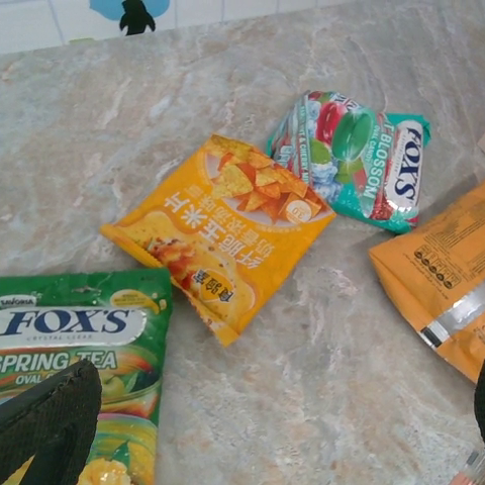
Would taping a card over the right half of the image leave the green packet at (31, 325) mostly uncovered?
yes

Which side of the yellow chip packet at (230, 221) needs a block so the green packet at (31, 325) can't slide sideways into it, left or right, from the camera's view?
left

Taking horizontal pixel position as a number rising toward the right, does the teal packet at (359, 156) score lower than the yellow chip packet at (230, 221)?
no

Suppose the picture is drawn on a screen starting at its top row. Which shows up first, the green packet at (31, 325) or the yellow chip packet at (230, 221)?
the yellow chip packet

